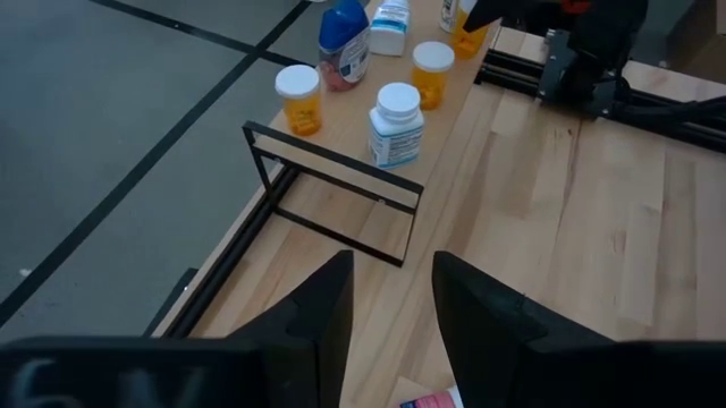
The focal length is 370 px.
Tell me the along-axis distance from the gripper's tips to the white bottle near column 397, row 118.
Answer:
Around 0.248m forward.
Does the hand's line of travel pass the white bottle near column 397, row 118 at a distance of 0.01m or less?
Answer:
nope
